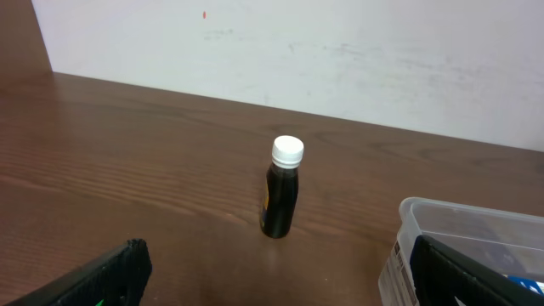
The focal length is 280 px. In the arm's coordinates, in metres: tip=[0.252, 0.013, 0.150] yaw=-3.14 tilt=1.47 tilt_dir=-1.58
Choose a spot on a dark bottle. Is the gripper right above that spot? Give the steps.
Dark bottle: at (280, 204)
Going straight down, the gripper lands: below the picture
Gap right in the picture: about 0.024 m
Gap up in the picture: about 0.150 m
Picture right, in the arm's axes = (cos(yaw), sin(yaw)) = (cos(-3.14), sin(-3.14)) = (-1.000, -0.002)
Picture up, in the arm's axes = (-sin(yaw), cos(yaw)) = (0.002, -1.000)
Move = gap right * picture right + gap up * picture up = 0.024 * (-1.000, -0.002) + 0.150 * (0.002, -1.000) = (-0.024, -0.150) m
New position = tip + move = (0.252, 0.013) + (-0.024, -0.150) = (0.228, -0.137) m
Distance to move = sqrt((-0.024)^2 + (-0.150)^2) = 0.152 m
Lined up (within 0.02 m)? 0.152 >= 0.02, so no
